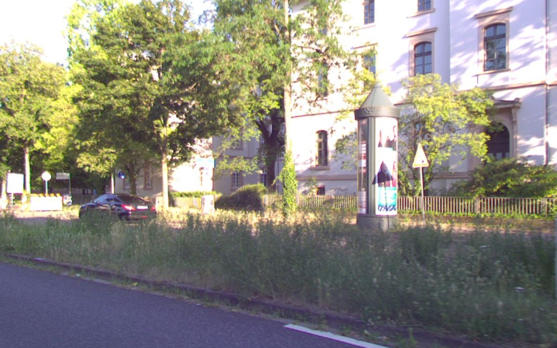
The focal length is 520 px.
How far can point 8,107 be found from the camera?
49.1 m

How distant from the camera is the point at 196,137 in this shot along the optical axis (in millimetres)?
28122

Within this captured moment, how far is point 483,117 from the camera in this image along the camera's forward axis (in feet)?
67.9

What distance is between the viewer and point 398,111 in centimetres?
1918

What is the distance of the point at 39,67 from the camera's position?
48337 millimetres

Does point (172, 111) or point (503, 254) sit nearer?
point (503, 254)

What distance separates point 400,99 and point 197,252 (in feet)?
77.3

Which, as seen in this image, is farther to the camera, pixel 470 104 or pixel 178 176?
pixel 178 176

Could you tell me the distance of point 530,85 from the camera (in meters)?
23.6

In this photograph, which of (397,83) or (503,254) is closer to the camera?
(503,254)

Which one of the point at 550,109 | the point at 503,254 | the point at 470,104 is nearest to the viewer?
the point at 503,254

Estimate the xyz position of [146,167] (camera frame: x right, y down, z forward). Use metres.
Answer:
(-11.65, -0.49, 46.07)

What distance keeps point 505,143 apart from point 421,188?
5455mm

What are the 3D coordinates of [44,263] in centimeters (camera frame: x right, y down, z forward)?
(-417, 156, 933)

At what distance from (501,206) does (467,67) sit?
8388 millimetres

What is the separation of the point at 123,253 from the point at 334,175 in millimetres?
23097

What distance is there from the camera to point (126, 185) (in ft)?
161

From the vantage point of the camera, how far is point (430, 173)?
1078 inches

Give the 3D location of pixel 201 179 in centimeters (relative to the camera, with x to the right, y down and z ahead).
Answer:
(-691, 49, 4702)

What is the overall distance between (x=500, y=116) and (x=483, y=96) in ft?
13.9

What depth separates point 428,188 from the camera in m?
22.9

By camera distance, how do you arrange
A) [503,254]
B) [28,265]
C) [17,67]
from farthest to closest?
[17,67] > [28,265] > [503,254]

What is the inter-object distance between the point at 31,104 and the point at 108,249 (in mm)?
43394
